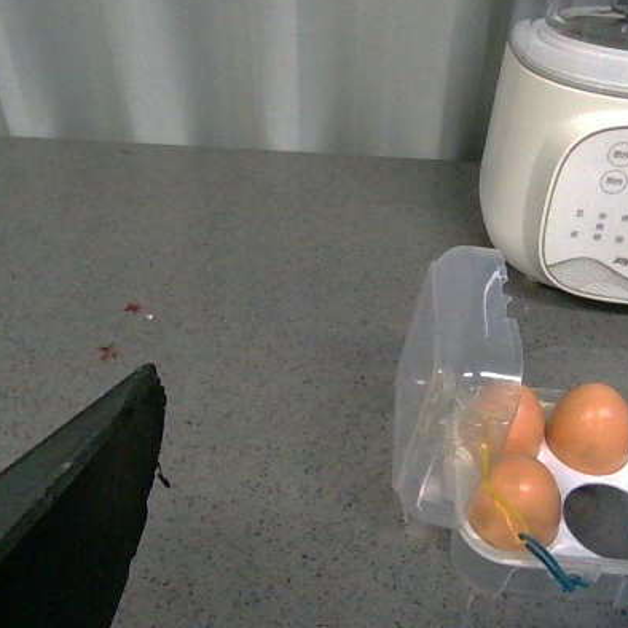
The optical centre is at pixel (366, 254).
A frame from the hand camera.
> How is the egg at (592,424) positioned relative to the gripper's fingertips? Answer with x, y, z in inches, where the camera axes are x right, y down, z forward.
(4.1, 2.5, 8.4)
